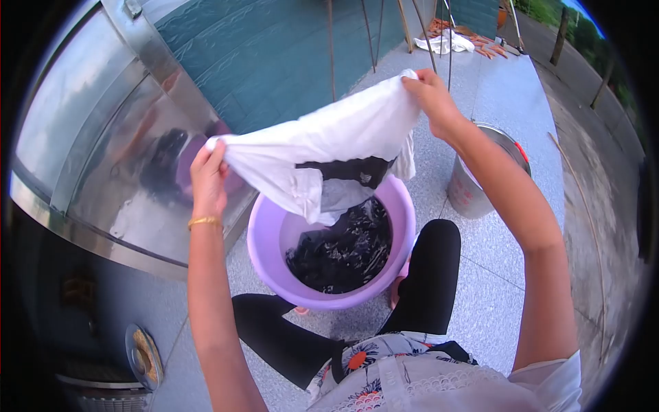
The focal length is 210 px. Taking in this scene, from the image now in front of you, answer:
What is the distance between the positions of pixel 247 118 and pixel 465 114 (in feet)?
3.908

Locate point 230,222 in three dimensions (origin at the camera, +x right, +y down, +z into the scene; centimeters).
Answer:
(-44.2, 5.4, 84.1)

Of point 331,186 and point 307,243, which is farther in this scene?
point 307,243

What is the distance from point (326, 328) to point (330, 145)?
67.1 centimetres

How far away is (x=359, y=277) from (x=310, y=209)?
35.8 centimetres

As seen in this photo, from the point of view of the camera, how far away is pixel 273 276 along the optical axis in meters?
0.658

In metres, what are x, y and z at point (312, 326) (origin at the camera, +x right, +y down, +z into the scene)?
(-0.074, 0.448, 0.719)

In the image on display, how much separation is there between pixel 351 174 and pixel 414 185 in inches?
20.77

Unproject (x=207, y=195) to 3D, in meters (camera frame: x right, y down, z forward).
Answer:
(-0.181, -0.022, 0.268)

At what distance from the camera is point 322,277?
719 mm

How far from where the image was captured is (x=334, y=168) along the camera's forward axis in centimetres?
42.3

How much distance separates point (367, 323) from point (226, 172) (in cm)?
68.4

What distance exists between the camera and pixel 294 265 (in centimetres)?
78.8

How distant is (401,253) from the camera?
59.4cm

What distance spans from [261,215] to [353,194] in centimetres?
40.1

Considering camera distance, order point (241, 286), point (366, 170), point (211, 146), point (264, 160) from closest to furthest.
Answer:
point (211, 146) → point (264, 160) → point (366, 170) → point (241, 286)

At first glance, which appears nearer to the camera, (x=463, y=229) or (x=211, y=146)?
(x=211, y=146)

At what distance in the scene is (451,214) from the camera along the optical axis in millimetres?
784

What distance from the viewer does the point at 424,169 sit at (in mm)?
887

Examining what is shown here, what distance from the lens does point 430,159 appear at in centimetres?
91.0

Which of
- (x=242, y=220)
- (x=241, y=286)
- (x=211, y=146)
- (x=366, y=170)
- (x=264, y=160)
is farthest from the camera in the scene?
(x=242, y=220)

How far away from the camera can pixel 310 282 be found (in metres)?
0.732
